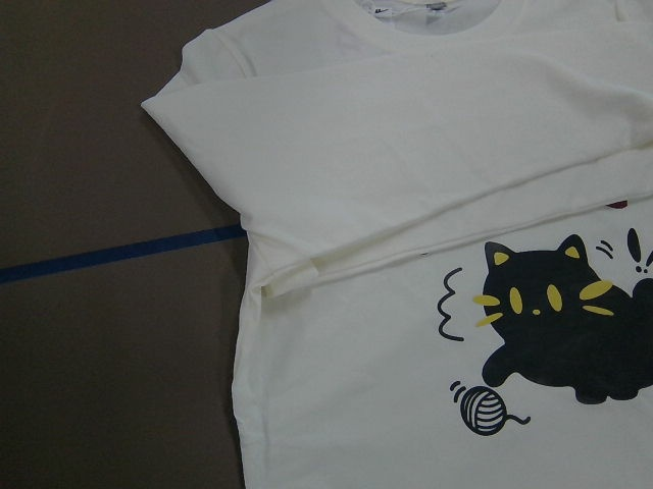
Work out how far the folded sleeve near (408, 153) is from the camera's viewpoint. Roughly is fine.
about 15in

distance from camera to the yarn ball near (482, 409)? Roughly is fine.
about 13in

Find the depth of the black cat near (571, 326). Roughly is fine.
about 14in

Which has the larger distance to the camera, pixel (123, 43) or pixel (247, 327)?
pixel (123, 43)

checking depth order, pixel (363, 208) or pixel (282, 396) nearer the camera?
pixel (282, 396)

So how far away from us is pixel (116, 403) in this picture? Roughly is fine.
about 12in

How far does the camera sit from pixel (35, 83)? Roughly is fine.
about 14in

